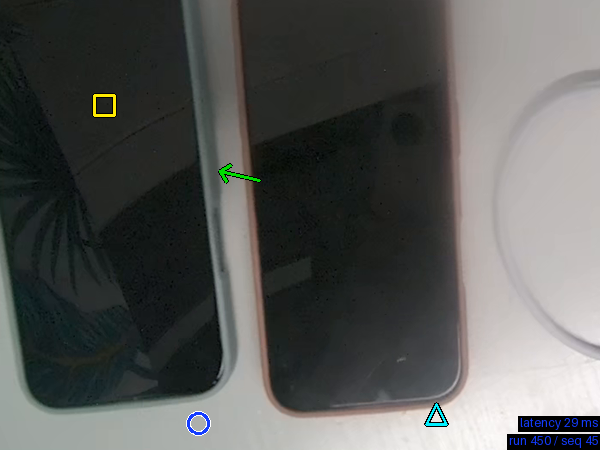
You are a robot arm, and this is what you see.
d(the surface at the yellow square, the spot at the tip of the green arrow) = 4.2cm.
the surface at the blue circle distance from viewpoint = 23.3cm.
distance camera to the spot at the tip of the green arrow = 21.9cm.
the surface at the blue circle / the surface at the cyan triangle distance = 8.9cm.
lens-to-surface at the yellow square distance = 21.0cm.
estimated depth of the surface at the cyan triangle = 21.8cm.
